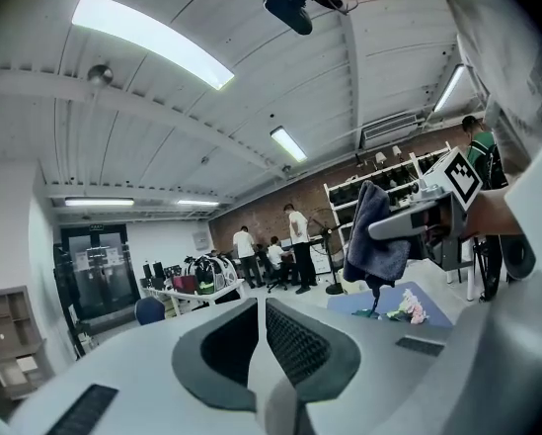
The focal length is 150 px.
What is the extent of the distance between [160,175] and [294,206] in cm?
337.4

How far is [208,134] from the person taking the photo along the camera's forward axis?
180.0cm

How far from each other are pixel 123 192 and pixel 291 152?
10.947 ft

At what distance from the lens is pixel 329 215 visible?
3.692 metres

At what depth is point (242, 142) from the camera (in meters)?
2.446

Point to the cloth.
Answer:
(375,239)

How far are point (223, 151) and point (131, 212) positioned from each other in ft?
10.541

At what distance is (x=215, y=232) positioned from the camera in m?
5.615

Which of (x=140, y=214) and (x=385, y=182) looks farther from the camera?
(x=140, y=214)

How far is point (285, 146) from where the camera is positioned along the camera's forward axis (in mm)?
2288

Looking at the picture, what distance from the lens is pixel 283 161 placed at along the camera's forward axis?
3.645 meters

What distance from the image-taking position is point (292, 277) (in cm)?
330.6

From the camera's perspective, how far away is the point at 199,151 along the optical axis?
228.0 cm

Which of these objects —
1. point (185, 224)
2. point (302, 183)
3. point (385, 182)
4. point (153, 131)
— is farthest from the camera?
point (185, 224)

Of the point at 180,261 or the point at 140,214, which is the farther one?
the point at 180,261

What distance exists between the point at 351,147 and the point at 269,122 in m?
2.548

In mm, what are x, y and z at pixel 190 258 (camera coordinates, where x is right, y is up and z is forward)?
(-1151, -581, 1889)

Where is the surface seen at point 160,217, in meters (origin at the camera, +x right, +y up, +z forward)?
(-3.437, 0.018, 3.937)
